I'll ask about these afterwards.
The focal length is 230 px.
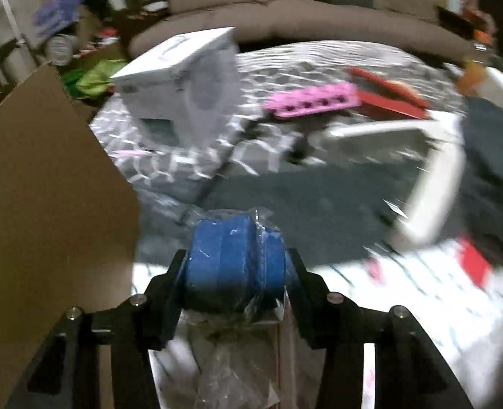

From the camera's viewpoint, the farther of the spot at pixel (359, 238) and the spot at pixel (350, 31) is the spot at pixel (350, 31).
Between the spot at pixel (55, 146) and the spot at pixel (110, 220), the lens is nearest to the spot at pixel (55, 146).
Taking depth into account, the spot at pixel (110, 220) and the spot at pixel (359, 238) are 18.6 centimeters apart.
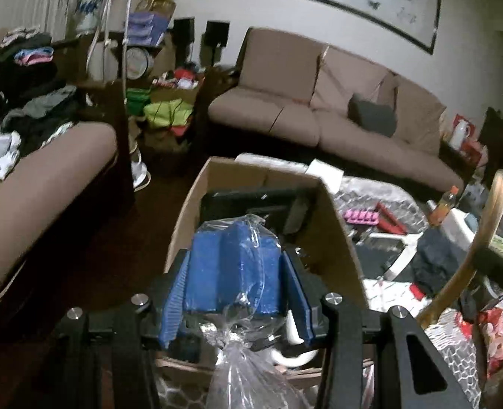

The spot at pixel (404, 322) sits 5.9 centimeters from the camera.
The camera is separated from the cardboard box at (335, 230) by 28.8 centimeters.
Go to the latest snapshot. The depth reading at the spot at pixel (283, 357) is 20.5 centimeters.
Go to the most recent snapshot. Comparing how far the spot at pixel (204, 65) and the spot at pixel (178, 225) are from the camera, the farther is the spot at pixel (204, 65).
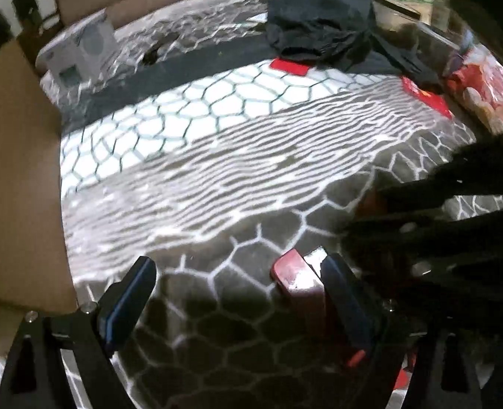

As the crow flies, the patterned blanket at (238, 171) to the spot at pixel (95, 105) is 22.4 centimeters.
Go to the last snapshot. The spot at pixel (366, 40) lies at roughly 21.1 centimeters from the camera.
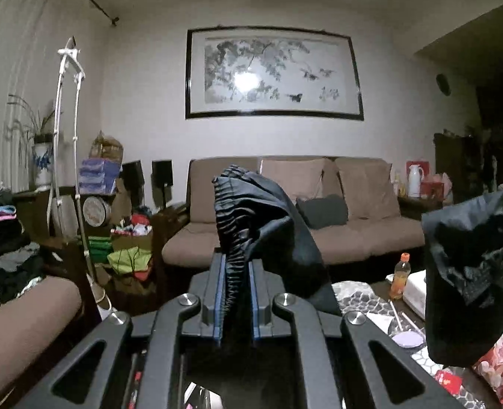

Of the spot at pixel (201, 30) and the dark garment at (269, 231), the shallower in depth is the dark garment at (269, 231).
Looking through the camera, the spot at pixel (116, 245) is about 135.1 centimeters away.
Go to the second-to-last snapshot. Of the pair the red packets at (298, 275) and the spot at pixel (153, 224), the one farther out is the spot at pixel (153, 224).
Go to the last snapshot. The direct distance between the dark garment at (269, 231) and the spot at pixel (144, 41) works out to 255.8 centimeters.
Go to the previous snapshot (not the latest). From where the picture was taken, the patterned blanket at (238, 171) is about 17.1 centimeters away.
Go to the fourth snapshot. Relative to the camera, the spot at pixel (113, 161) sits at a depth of 167.7 centimeters.
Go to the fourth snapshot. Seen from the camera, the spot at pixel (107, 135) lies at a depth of 182.9 centimeters.
